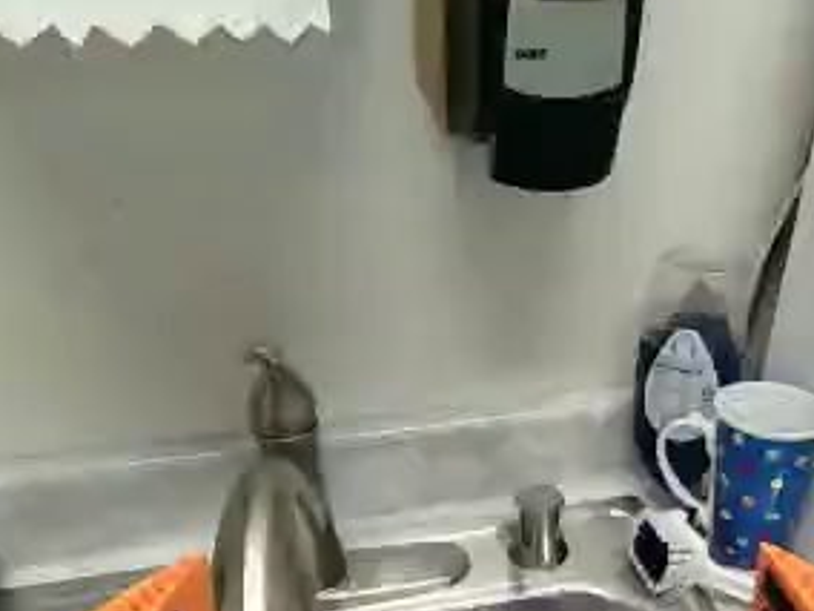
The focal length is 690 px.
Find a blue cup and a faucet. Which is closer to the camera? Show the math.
Blue cup: at (766, 431), depth ≈ 51.1 cm
Faucet: at (273, 560), depth ≈ 32.4 cm
Comparison: 32.4 < 51.1
Closer: faucet
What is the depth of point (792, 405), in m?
0.540
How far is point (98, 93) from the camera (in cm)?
45.8
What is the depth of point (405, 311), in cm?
58.8
